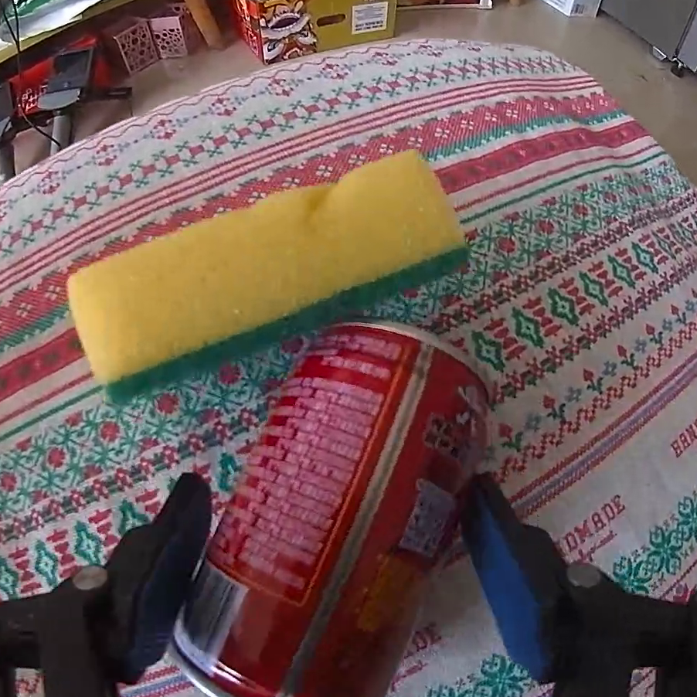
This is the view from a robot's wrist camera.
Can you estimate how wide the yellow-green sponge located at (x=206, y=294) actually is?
About 2.8 cm.

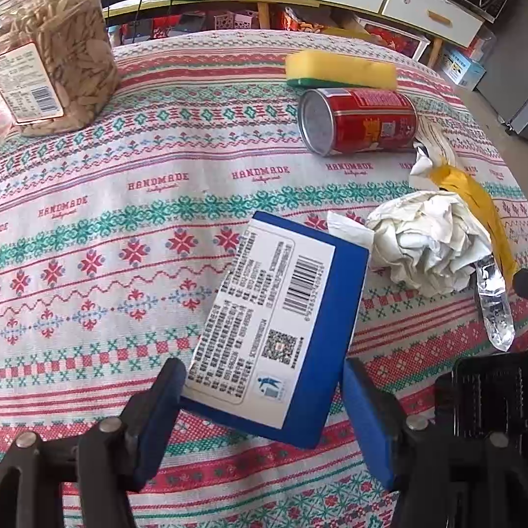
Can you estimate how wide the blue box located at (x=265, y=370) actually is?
About 5.5 cm.

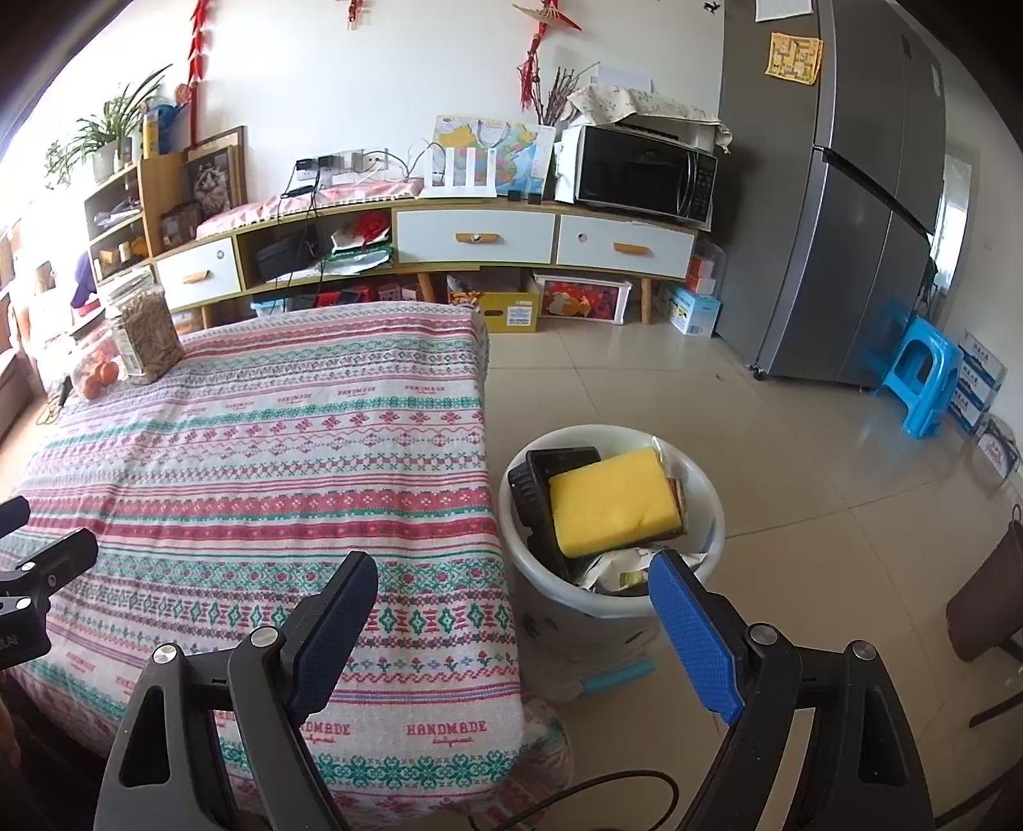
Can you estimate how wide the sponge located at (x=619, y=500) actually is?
About 8.7 cm.

